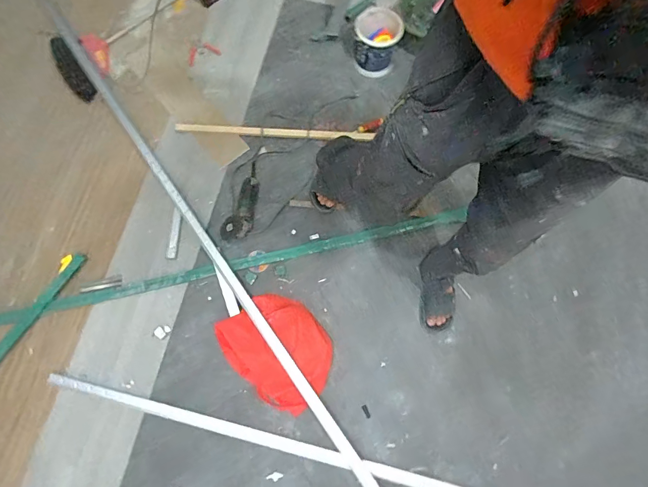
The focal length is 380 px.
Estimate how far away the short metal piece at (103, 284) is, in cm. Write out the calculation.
Opposite edges: (79, 289), (122, 279)
Actual size: about 16.3 cm
Apparent size = sqrt((122 - 79)^2 + (289 - 279)^2) = 44 px
Distance = focal length * actual size / apparent size = 380 * 16.3 / 44 = 140.8 cm
